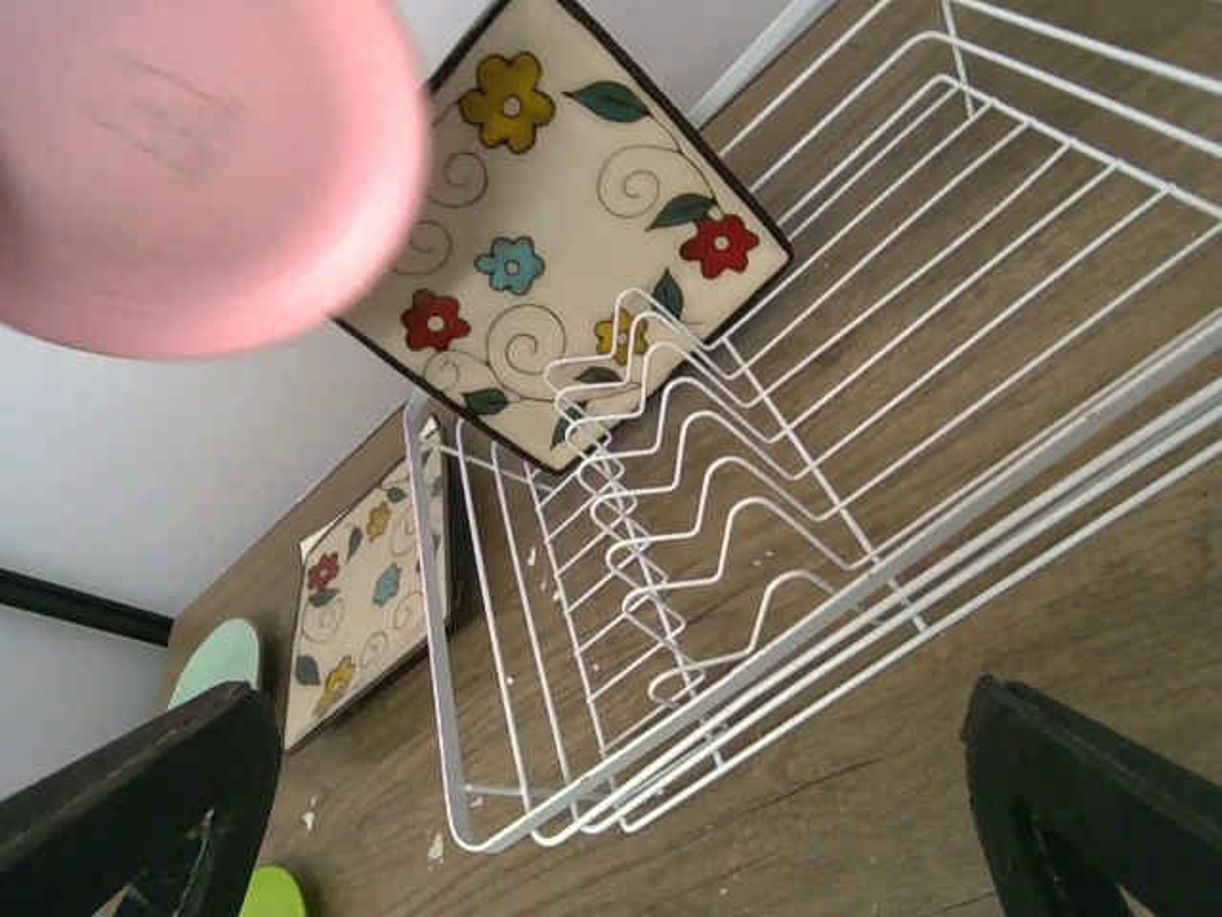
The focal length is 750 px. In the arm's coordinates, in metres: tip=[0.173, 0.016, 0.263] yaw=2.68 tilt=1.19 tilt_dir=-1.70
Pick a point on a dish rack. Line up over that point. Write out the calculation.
Dish rack: pixel (974, 373)
Spot straight below the gripper: (1097, 898)
Gap right in the picture ≈ 0.023 m (measured parallel to the ground, though from here the point appears left of the landing spot)
Gap up in the picture ≈ 0.218 m
Picture right, in the arm's axes = (cos(yaw), sin(yaw)) = (cos(2.68), sin(2.68)) = (-0.895, 0.445)
Picture up, in the arm's axes = (-sin(yaw), cos(yaw)) = (-0.445, -0.895)
Move = gap right × picture right + gap up × picture up = 0.023 × (-0.895, 0.445) + 0.218 × (-0.445, -0.895) = (-0.118, -0.185) m
Target = tip + move = (0.173, 0.016) + (-0.118, -0.185) = (0.055, -0.169) m
Length of the move = √((-0.118)² + (-0.185)²) = 0.219 m
Already lined up (within 0.02 m)? 0.219 ≥ 0.02, so no
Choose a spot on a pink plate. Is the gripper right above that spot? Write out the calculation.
Pink plate: pixel (214, 161)
Spot straight below the gripper: (1097, 898)
Gap right in the picture ≈ -0.175 m
Gap up in the picture ≈ 0.249 m
Picture right, in the arm's axes = (cos(yaw), sin(yaw)) = (cos(2.68), sin(2.68)) = (-0.895, 0.445)
Picture up, in the arm's axes = (-sin(yaw), cos(yaw)) = (-0.445, -0.895)
Move = gap right × picture right + gap up × picture up = -0.175 × (-0.895, 0.445) + 0.249 × (-0.445, -0.895) = (0.046, -0.301) m
Target = tip + move = (0.173, 0.016) + (0.046, -0.301) = (0.219, -0.285) m
Length of the move = √(0.046² + (-0.301)²) = 0.304 m
Lined up (within 0.02 m)? 0.304 ≥ 0.02, so no
